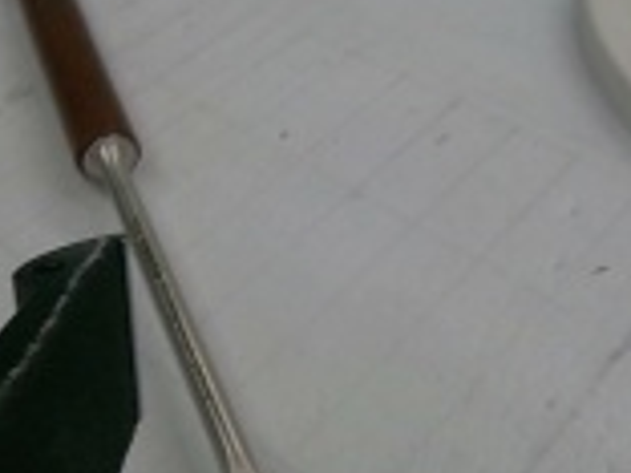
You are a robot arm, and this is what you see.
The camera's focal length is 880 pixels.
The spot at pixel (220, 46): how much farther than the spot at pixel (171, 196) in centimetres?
4.6 centimeters
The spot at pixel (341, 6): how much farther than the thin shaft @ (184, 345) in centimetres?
9.5 centimeters
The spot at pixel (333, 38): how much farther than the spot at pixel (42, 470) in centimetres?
20.5 centimeters
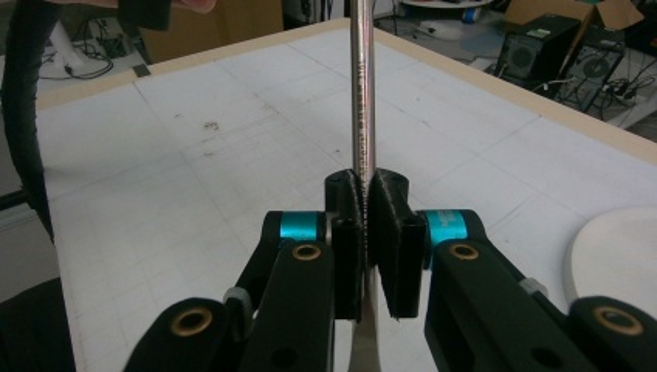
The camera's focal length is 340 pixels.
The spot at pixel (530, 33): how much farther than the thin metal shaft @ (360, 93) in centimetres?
137.3 centimeters
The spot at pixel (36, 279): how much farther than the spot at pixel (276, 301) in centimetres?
90.4 centimeters
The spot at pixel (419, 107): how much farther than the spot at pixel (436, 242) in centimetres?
34.7 centimeters
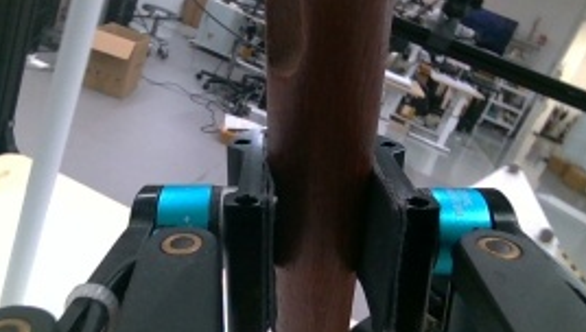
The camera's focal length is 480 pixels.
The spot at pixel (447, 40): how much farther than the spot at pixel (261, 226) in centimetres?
88.2 centimeters
